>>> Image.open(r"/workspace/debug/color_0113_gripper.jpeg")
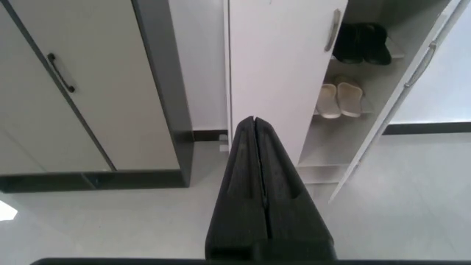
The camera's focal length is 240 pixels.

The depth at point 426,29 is 58.3 centimeters.
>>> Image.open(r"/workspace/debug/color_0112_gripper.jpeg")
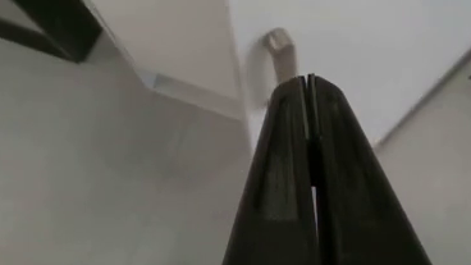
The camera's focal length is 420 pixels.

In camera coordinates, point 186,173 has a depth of 96.7 centimeters.
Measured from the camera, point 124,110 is 102.6 centimeters away.
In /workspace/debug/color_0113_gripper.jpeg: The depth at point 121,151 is 81.5 centimeters.
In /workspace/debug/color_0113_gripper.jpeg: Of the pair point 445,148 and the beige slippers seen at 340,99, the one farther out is point 445,148.
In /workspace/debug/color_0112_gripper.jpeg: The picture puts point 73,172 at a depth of 100.0 centimeters.
